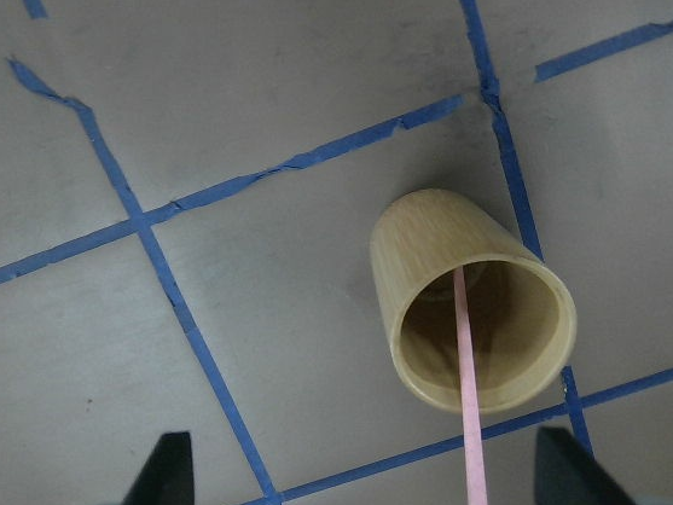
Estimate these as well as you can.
[request] Am I right that the spot at (422, 218) is closer to the camera than the spot at (503, 458), or not? (Y/N)
[reply] Y
[request] Quick one: depth of the spot at (550, 64)?
[reply] approx. 339 mm
[request] Quick sanity check: the spot at (509, 352) more than 630 mm out from the camera? (Y/N)
[reply] N
[request] If I'm looking through this camera, how far away is the spot at (139, 91)?
[reply] approx. 337 mm
[request] Checking: how far is the spot at (537, 493) from the spot at (503, 458)?
[reply] approx. 310 mm
